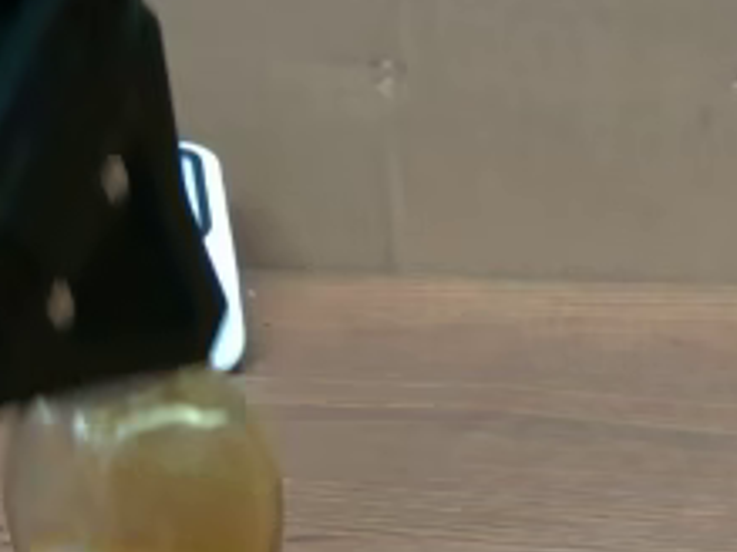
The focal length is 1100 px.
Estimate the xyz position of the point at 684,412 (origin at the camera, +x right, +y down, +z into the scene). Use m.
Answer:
(0.144, 0.062, 0.484)

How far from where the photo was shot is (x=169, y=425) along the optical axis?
0.715ft

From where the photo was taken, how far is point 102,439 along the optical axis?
212 mm

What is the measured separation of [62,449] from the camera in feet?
0.694

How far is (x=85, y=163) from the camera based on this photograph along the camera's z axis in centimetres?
14.7

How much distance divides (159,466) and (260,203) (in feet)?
1.511

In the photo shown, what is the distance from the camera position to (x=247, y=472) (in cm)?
22.9

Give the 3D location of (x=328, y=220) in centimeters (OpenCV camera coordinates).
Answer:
(-2.2, -3.3, 66.0)

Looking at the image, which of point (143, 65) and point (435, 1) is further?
point (435, 1)

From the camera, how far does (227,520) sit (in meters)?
0.224

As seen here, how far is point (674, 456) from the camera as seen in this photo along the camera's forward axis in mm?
453

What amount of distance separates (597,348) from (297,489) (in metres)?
0.180

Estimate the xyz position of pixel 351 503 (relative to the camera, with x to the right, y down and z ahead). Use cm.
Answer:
(-0.6, 9.2, 44.2)

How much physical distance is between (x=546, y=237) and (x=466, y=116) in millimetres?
83

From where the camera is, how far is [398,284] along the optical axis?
0.643 m

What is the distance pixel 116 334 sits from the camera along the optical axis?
0.183 m

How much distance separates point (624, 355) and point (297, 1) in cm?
26.3

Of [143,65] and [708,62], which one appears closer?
[143,65]

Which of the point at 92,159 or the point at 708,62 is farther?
the point at 708,62

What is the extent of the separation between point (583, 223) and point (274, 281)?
18.7cm

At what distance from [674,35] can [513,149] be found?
0.107m
